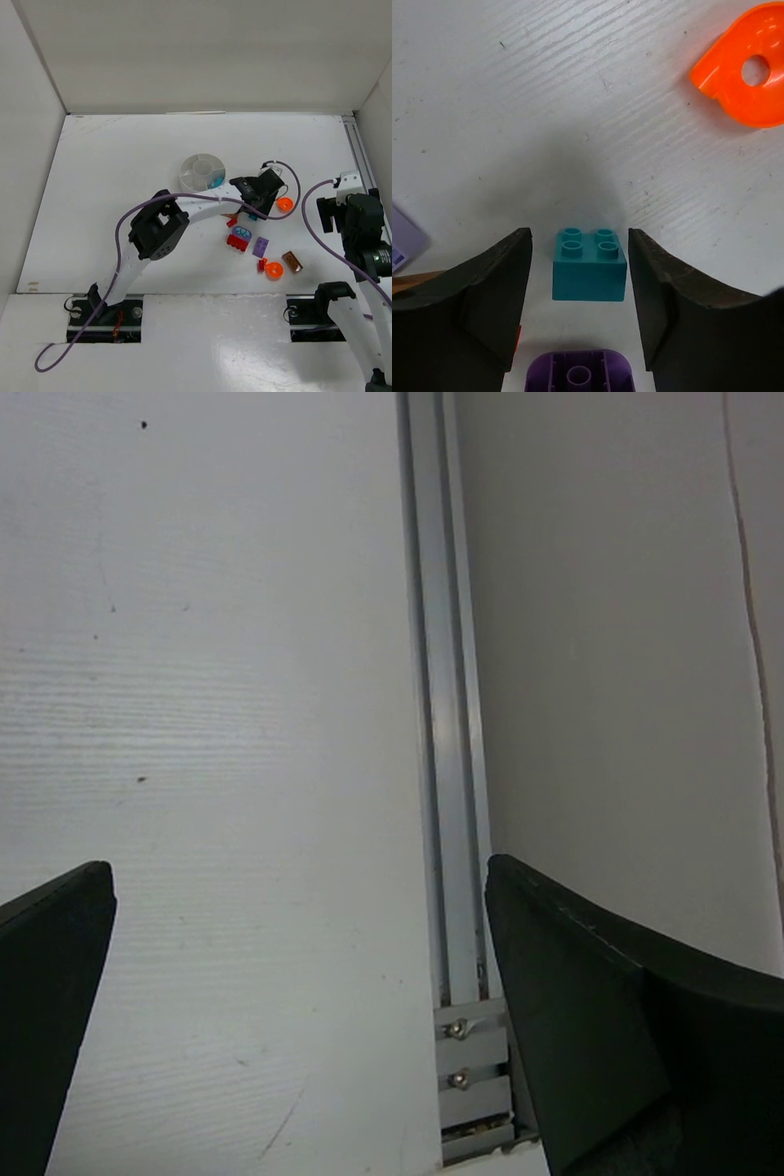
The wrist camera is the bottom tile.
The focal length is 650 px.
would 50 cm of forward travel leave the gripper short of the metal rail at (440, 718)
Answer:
no
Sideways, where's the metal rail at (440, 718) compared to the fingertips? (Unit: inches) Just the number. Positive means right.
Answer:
3.2
